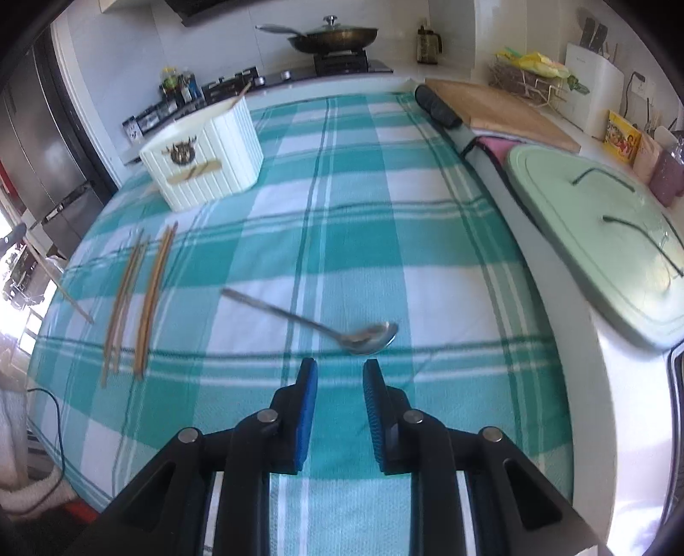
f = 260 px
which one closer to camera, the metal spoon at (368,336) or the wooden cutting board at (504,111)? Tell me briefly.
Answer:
The metal spoon.
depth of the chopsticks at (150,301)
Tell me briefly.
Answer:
10.0in.
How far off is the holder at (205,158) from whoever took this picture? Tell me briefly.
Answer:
Around 11.3in.
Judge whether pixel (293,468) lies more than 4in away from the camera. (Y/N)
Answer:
N
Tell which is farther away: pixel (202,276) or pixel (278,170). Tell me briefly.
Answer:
Pixel (278,170) sits farther back.
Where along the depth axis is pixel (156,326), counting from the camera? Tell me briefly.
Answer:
Maybe 9.3in.
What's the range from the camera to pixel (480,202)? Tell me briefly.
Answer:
10.3in, roughly.
